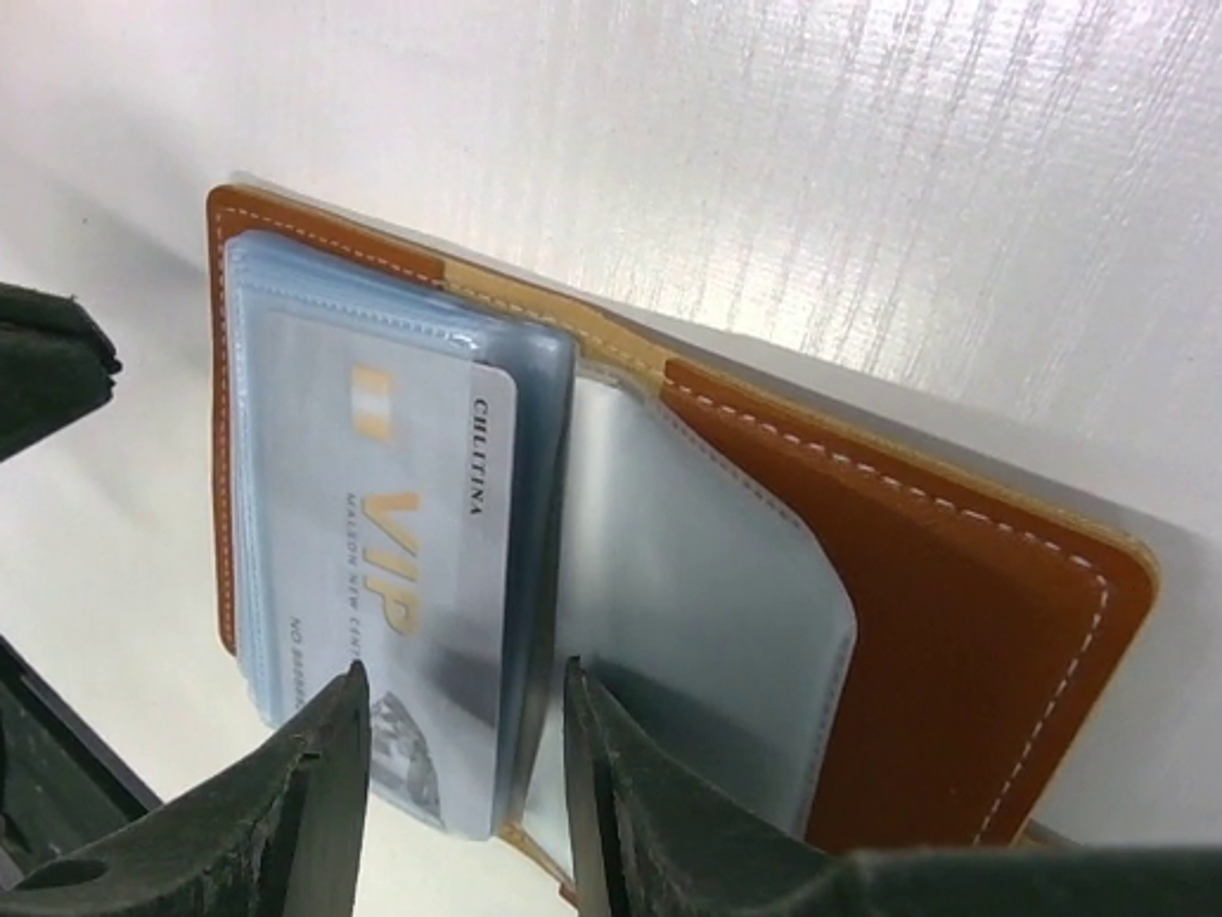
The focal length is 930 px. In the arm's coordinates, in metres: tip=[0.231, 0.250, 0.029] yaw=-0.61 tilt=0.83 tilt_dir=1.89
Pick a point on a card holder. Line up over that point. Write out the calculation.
Card holder: pixel (1000, 605)
Where the gripper would land: (481, 687)
Gap right in the image ~ 0.070 m
Gap up in the image ~ 0.033 m
Image right, in the arm's axes = (cos(yaw), sin(yaw)) = (cos(-0.61), sin(-0.61)) = (0.820, -0.573)
Image up, in the arm's axes = (-sin(yaw), cos(yaw)) = (0.573, 0.820)
Move = gap right * image right + gap up * image up = 0.070 * (0.820, -0.573) + 0.033 * (0.573, 0.820) = (0.076, -0.013) m
Target = tip + move = (0.231, 0.250) + (0.076, -0.013) = (0.307, 0.237) m
Distance to move = sqrt(0.076**2 + (-0.013)**2) = 0.077 m
Already lined up (within 0.02 m)? 0.077 >= 0.02, so no
